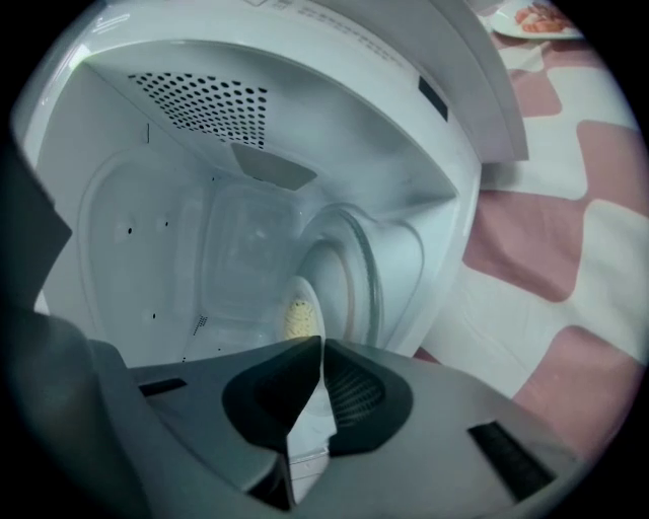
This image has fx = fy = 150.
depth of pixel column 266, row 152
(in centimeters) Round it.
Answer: 9 centimeters.
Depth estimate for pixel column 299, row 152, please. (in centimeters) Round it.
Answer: 8 centimeters.
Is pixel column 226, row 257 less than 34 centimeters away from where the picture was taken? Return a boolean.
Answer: True
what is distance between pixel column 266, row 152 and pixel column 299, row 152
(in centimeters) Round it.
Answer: 3 centimeters.
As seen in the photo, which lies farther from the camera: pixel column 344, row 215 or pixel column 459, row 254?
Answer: Pixel column 344, row 215.
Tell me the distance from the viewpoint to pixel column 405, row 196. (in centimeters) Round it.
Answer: 8 centimeters.
